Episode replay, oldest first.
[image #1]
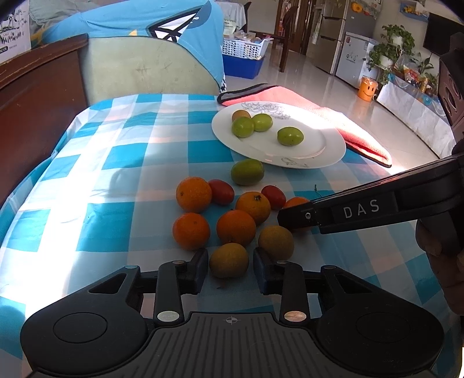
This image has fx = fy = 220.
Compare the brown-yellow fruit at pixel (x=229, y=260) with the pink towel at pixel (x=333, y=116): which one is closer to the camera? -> The brown-yellow fruit.
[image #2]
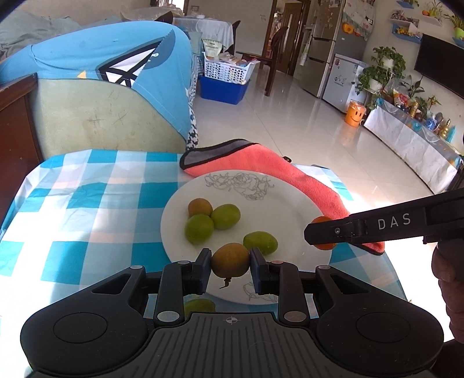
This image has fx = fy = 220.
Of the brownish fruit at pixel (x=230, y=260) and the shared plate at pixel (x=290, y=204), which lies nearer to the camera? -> The brownish fruit.
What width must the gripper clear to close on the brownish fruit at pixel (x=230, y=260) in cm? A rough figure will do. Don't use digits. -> Three centimetres.
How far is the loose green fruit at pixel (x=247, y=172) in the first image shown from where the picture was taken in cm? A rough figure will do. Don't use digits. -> Twenty-two centimetres.
